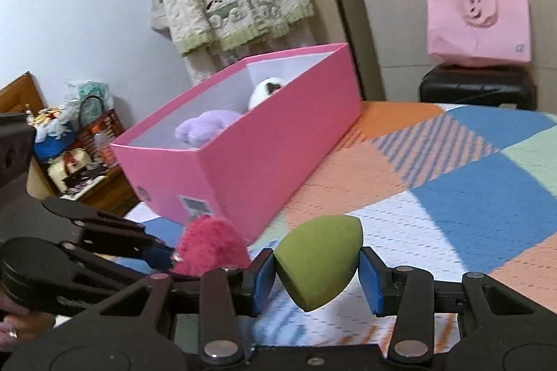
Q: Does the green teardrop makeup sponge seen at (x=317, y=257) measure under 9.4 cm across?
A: yes
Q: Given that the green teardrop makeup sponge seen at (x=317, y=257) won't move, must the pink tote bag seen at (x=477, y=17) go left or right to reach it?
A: left
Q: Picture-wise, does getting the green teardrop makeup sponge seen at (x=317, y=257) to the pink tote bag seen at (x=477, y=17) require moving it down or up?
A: up
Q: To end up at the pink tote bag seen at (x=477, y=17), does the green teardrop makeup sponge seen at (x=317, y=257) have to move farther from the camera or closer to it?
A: farther
